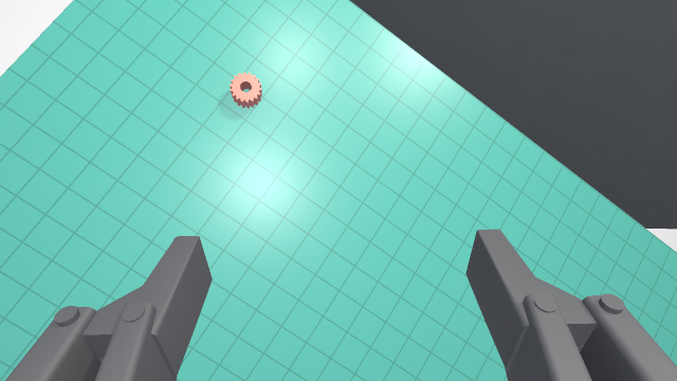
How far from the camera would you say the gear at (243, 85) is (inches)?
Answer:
approximately 15.9 in
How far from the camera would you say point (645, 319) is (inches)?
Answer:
approximately 19.1 in
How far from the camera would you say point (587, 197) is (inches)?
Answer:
approximately 19.2 in
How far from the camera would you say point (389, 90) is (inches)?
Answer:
approximately 17.7 in
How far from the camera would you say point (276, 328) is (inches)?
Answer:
approximately 15.6 in
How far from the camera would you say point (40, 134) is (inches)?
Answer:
approximately 14.7 in
